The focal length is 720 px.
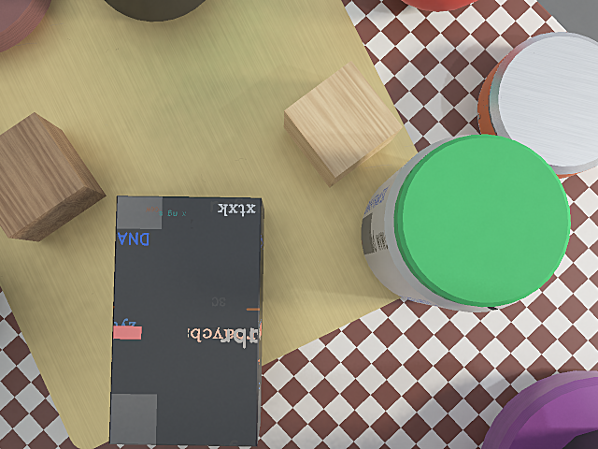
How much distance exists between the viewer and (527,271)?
323 mm

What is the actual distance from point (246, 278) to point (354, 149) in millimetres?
95

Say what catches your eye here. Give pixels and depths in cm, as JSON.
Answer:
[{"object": "block", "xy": [340, 123], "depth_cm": 40.4}, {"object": "box", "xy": [187, 321], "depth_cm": 37.5}, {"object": "can", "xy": [559, 101], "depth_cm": 42.3}]

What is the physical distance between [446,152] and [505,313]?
0.16 meters

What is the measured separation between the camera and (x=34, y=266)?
17.38 inches

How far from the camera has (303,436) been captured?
441mm

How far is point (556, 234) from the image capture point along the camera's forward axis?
1.063 feet

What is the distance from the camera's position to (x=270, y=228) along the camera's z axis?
44.7 cm

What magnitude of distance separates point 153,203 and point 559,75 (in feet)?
0.81

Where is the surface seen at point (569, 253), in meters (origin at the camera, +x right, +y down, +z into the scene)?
(0.168, 0.018, 0.452)

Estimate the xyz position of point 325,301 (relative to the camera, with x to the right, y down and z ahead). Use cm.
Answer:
(1.6, 4.8, 44.5)

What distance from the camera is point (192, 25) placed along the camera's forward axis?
1.490ft

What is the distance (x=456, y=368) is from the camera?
44.6cm

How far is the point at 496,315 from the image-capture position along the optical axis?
0.45 m

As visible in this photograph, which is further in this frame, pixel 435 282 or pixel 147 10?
pixel 147 10

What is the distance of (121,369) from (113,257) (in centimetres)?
9.2

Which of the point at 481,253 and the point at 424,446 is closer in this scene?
the point at 481,253
